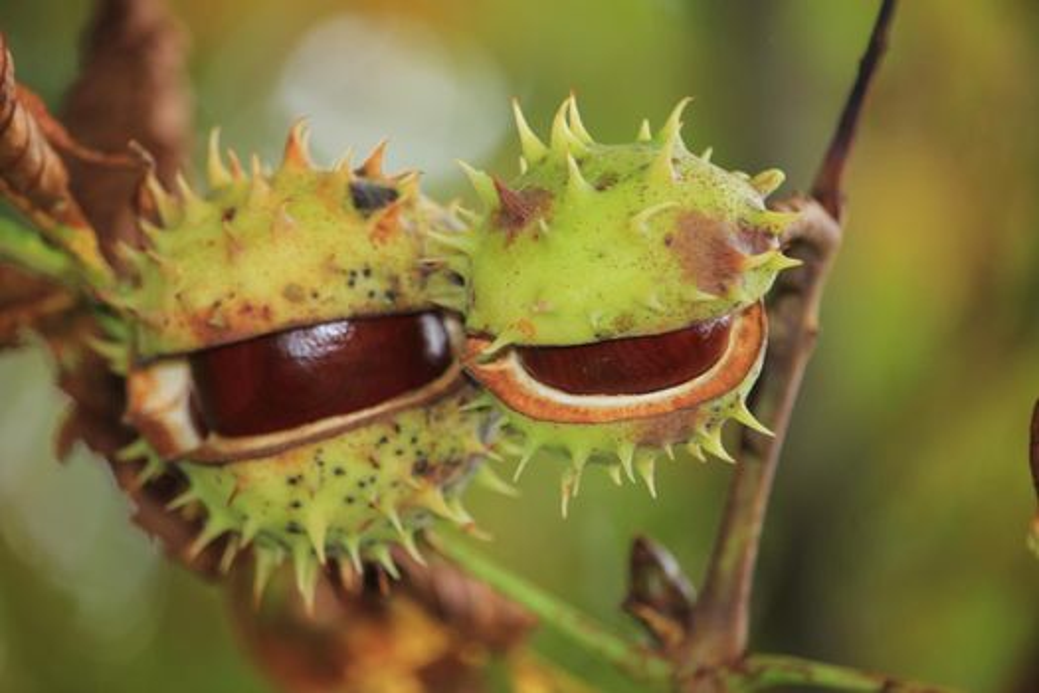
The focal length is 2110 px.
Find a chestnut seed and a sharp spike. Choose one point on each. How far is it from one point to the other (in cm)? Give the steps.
Chestnut seed: pixel (317, 373), depth: about 30.4 cm
Sharp spike: pixel (305, 575), depth: about 31.2 cm
Gap across the image: about 3.0 cm
Depth gap = 31.2 - 30.4 = 0.8 cm
Straight-line distance = sqrt(gap across the image^2 + depth gap^2) = sqrt(3.0^2 + 0.8^2) = 3.1 cm
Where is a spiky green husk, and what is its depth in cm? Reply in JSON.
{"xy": [616, 238], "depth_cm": 26.8}
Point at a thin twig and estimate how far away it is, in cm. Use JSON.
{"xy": [557, 612], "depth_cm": 31.9}
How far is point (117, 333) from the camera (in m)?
0.328
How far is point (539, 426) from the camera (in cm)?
28.0
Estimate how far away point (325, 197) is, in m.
0.304
